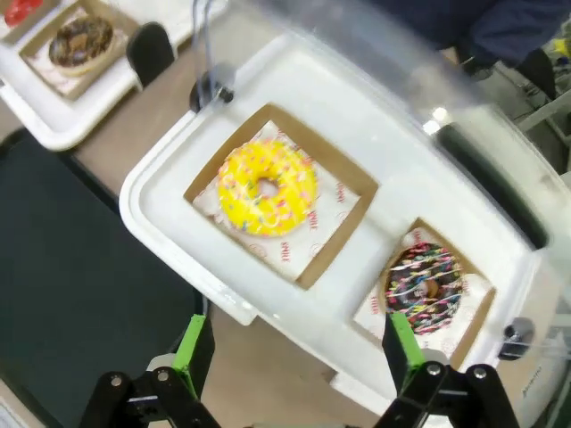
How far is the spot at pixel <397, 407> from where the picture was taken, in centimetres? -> The camera is 7.4 centimetres from the spot at pixel <397, 407>.
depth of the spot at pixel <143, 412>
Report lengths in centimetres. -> 8.4 centimetres from the camera.
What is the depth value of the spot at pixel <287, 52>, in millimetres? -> Maybe 330 millimetres.
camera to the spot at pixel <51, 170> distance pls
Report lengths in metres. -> Its depth is about 0.314 metres.
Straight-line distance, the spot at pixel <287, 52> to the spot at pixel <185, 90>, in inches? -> ~4.8 inches
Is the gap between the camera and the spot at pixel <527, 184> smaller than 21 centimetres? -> Nope.
